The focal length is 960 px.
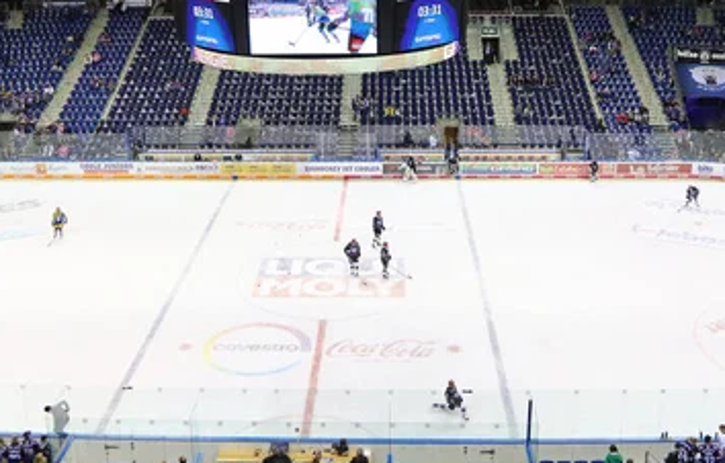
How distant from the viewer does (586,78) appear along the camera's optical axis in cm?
4332

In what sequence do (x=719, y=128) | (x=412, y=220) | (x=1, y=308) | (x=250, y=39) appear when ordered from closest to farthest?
(x=250, y=39) < (x=1, y=308) < (x=412, y=220) < (x=719, y=128)

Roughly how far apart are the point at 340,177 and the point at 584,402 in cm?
2171

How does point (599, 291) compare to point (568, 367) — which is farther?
point (599, 291)

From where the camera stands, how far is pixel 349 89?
4303 cm

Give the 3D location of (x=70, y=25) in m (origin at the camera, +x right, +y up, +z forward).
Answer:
(-14.61, 10.30, 47.48)

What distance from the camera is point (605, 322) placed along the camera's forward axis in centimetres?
2374

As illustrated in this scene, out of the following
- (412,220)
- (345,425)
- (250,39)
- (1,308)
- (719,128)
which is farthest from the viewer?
(719,128)

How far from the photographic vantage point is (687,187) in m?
35.3

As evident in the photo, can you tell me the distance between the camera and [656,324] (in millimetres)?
23639

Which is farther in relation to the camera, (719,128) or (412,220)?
(719,128)

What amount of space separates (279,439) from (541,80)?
29761mm

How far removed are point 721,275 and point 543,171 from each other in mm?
11612

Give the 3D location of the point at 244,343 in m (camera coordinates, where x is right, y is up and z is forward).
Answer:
(-2.76, -2.61, 22.73)

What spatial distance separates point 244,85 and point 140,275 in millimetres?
18031

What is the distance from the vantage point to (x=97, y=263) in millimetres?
27984

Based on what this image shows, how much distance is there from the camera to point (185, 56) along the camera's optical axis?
1777 inches

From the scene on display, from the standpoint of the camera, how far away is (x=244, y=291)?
2568cm

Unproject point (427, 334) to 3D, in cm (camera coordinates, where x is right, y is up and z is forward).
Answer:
(154, -246, 2316)

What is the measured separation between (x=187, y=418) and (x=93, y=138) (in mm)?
22957

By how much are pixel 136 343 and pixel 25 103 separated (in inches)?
899

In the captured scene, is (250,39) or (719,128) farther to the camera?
(719,128)

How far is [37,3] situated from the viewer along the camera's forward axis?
4910 cm
